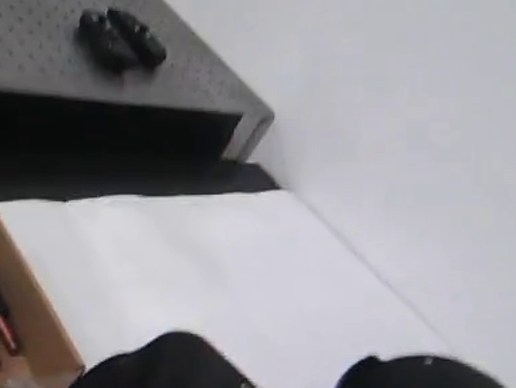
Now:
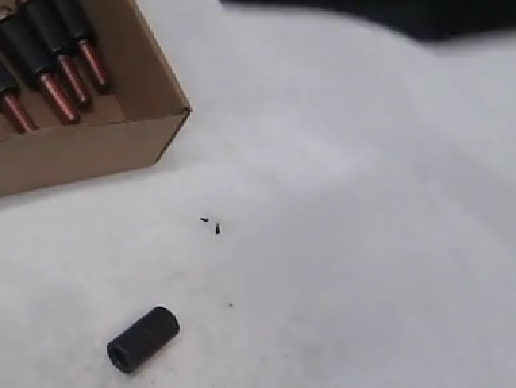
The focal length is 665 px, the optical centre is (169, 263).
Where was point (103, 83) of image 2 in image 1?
[14, 347]
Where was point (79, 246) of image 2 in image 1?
out of view
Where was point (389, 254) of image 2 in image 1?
out of view
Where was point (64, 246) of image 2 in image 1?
out of view
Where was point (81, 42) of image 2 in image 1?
out of view
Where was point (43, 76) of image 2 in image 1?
out of view
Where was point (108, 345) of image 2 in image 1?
out of view
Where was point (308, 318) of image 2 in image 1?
out of view
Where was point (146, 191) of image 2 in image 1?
out of view
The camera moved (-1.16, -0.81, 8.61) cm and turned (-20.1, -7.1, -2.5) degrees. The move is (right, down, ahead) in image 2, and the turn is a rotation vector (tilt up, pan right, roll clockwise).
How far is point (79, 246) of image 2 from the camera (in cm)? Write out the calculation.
In image 1: out of view, so can't triangulate
Depth: about 33.5 cm
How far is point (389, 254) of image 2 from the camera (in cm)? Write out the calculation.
In image 1: out of view, so can't triangulate
Depth: about 42.0 cm
